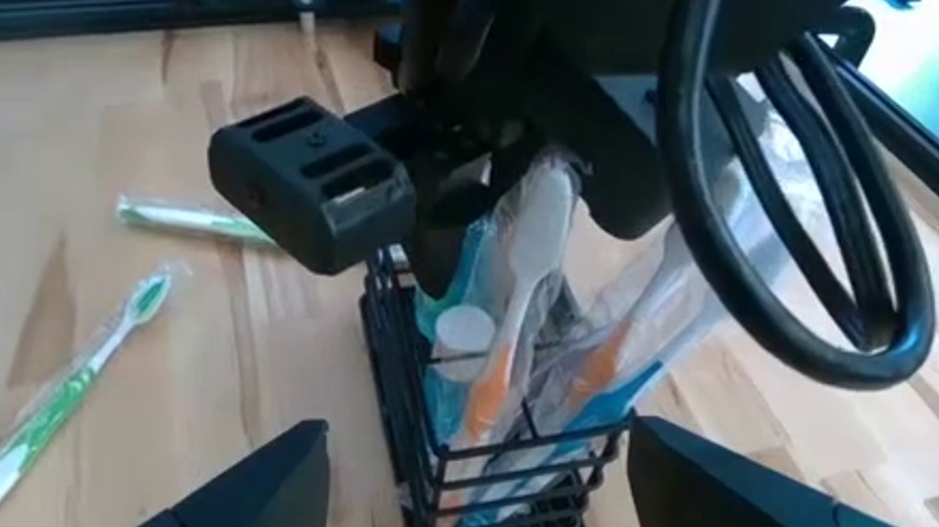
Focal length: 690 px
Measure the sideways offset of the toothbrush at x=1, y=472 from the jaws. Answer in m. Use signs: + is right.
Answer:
-0.204
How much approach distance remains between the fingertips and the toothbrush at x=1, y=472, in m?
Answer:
0.172
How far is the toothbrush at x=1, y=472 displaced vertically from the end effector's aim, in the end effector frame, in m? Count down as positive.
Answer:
0.117
